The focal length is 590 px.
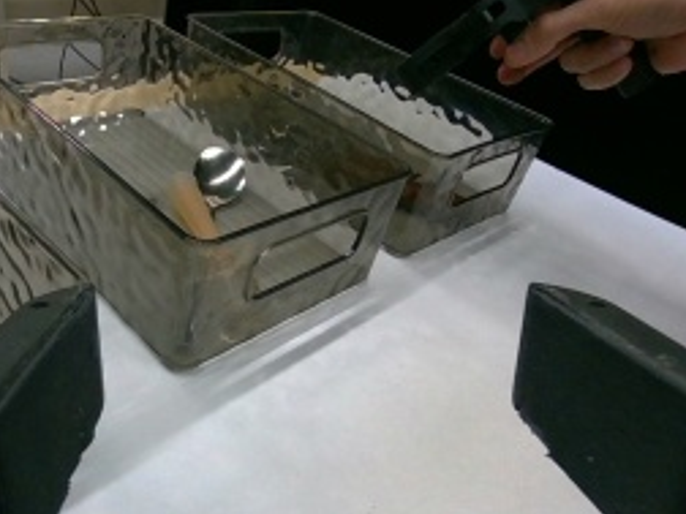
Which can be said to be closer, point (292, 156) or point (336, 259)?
point (336, 259)

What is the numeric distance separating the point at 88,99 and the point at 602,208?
0.448m

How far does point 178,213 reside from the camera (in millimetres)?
353

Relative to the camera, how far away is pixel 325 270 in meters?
0.314

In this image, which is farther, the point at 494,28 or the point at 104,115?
the point at 104,115

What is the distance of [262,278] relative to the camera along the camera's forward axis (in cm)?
33.7

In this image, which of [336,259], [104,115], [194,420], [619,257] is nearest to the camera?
[194,420]

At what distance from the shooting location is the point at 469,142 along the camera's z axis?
51.0 centimetres

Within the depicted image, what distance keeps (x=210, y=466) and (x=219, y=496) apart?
0.044 feet

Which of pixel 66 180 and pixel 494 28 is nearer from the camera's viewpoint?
pixel 66 180

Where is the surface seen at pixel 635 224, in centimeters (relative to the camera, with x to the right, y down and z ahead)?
(24.9, -2.7, 54.8)

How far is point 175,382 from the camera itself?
26.1 centimetres

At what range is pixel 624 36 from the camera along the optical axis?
0.373 meters

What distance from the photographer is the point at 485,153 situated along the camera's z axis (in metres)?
0.394

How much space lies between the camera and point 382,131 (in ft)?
1.229

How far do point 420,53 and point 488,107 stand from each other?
0.355 feet

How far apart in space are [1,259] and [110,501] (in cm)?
10.8

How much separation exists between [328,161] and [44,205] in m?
0.165

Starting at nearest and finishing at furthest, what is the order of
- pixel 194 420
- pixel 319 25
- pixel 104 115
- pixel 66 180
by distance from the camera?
1. pixel 194 420
2. pixel 66 180
3. pixel 104 115
4. pixel 319 25

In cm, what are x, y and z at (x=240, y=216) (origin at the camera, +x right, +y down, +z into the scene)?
(-6.8, -2.7, 38.3)

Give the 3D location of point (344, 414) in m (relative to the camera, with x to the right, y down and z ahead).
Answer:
(0.000, 0.074, 0.276)

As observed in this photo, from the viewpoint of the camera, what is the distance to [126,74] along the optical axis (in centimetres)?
44.9

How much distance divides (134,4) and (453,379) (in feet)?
4.872
